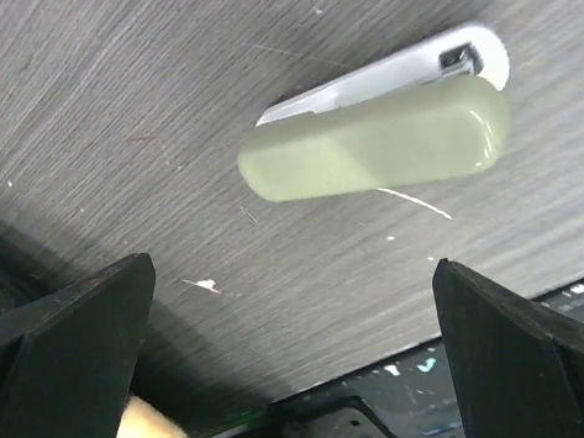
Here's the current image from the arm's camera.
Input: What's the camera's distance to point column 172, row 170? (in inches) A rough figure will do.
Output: 10 inches
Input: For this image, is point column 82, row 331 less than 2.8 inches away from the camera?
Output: nope
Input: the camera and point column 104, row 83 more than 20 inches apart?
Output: nope
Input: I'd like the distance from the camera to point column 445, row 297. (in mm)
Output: 136 millimetres
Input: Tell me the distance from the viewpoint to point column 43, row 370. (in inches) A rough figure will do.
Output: 3 inches
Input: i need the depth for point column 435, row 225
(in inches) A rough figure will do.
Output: 9 inches
